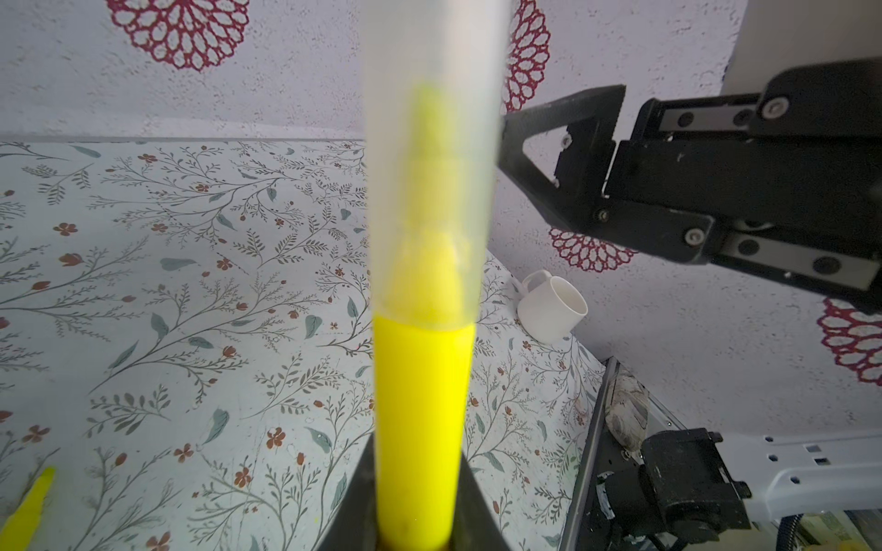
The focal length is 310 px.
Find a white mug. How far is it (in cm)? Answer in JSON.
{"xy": [552, 306], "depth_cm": 52.9}
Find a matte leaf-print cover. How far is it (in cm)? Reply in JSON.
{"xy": [188, 343], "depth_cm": 29.4}
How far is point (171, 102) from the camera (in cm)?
45.9
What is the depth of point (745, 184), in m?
0.12
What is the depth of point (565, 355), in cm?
57.3
